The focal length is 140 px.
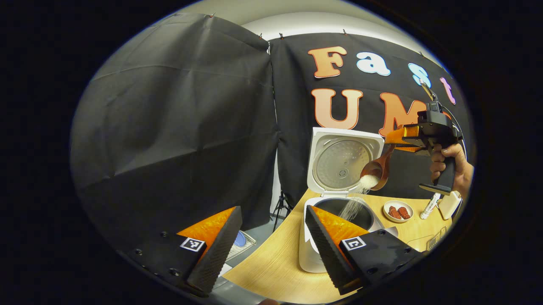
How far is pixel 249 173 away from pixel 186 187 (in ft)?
1.417

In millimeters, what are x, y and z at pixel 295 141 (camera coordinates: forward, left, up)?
(1011, -186, 112)

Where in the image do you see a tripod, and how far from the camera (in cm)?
[282,205], 124.4 cm

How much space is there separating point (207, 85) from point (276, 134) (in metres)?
0.683

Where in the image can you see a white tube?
(429, 206)

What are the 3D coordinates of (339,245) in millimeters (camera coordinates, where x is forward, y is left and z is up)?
(63, -47, -71)

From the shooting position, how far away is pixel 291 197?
1.168m

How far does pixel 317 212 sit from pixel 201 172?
1.802 feet

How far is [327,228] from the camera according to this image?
0.091 m

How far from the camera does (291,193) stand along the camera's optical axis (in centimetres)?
115.4

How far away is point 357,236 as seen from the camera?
0.209ft

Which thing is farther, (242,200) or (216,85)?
(242,200)

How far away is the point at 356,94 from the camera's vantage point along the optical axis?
642 millimetres

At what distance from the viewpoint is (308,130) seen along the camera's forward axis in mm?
944

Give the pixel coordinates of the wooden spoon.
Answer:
(376,169)

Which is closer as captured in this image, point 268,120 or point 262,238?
point 268,120

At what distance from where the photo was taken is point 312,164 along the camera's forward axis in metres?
0.406

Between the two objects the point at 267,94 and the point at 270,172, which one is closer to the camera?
the point at 267,94

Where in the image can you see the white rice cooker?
(312, 250)

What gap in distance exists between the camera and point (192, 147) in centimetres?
48.8

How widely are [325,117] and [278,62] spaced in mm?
645
